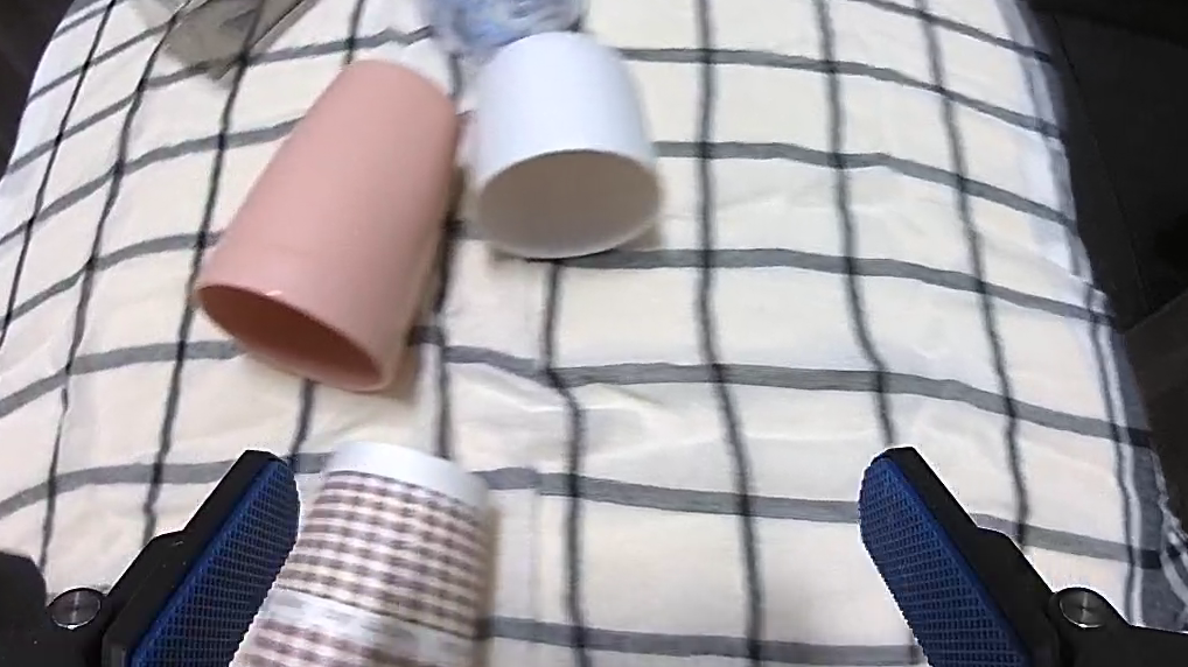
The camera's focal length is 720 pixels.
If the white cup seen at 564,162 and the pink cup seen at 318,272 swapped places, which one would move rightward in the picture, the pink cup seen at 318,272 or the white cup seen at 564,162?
the pink cup
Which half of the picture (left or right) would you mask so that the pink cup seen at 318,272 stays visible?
right
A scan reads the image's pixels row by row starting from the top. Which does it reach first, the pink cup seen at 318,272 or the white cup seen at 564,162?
the white cup
